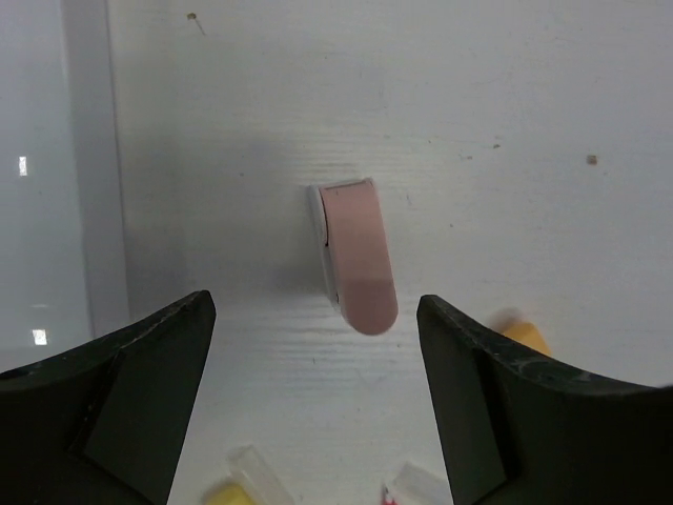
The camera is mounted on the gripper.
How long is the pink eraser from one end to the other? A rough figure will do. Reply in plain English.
around 65 millimetres
